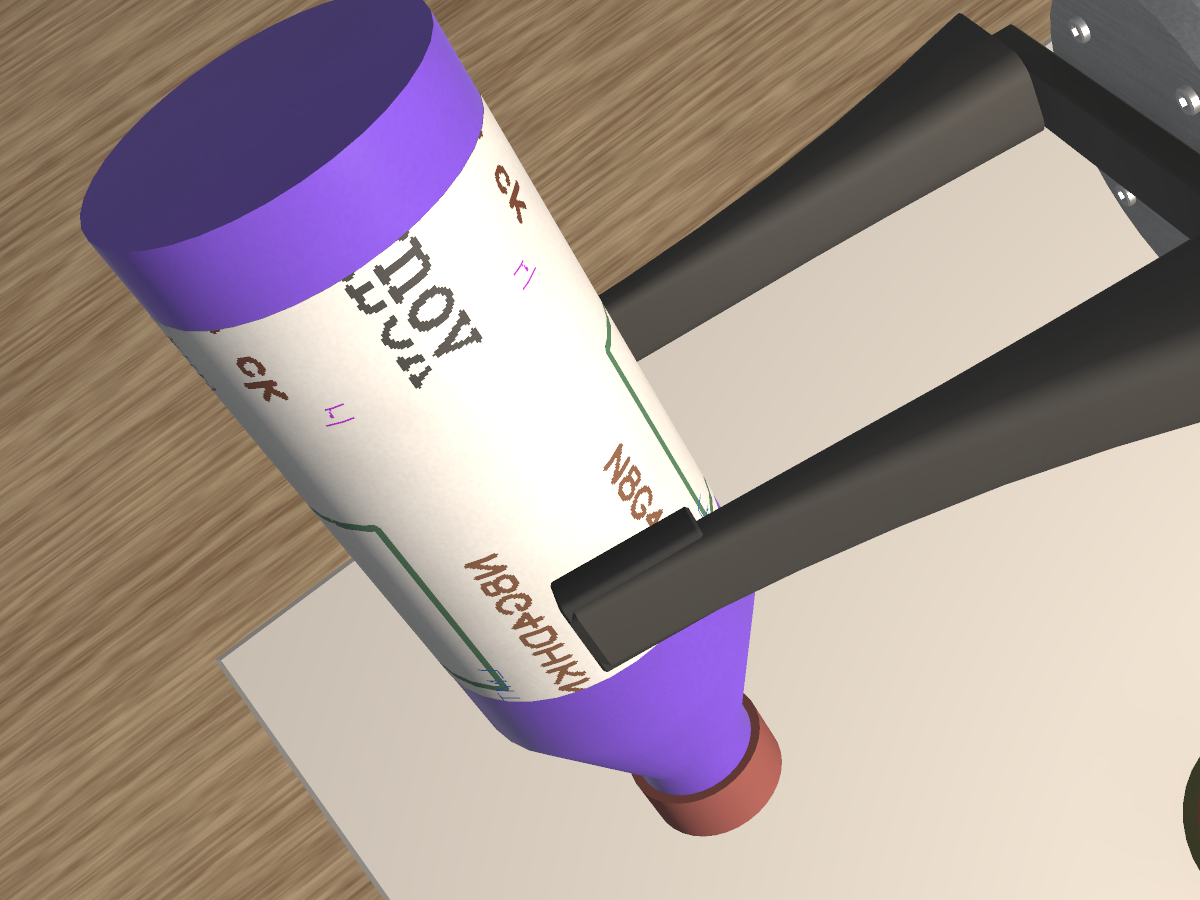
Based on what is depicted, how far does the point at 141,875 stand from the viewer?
124.5cm

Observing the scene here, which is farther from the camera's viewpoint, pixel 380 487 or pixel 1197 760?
pixel 1197 760

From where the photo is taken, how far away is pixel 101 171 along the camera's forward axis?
23.4 cm

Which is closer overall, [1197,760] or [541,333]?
[541,333]

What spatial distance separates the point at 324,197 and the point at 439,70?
0.027 m

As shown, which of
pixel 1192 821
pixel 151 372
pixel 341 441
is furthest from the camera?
pixel 151 372

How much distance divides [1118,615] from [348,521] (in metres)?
0.368

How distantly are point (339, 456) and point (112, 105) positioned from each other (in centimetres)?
128.1

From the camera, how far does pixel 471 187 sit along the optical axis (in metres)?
0.216

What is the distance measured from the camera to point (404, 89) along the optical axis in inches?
8.08

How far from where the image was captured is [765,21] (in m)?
1.409

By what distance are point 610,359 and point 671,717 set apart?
0.226 feet

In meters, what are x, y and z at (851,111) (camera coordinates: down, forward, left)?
(-0.068, 0.305, -0.050)

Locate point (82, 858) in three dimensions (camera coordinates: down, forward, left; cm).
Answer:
(33.5, 124.9, 42.4)

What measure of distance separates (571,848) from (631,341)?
10.53 inches

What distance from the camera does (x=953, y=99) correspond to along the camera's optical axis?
293mm

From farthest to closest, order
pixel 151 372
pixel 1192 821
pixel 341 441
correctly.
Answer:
pixel 151 372, pixel 1192 821, pixel 341 441

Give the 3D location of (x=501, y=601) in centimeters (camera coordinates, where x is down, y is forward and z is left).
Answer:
(2.5, 24.9, 1.6)

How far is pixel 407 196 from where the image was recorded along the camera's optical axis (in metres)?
0.208

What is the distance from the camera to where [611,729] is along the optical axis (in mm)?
272

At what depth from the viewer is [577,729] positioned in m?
0.272

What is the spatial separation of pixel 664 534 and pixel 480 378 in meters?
0.041
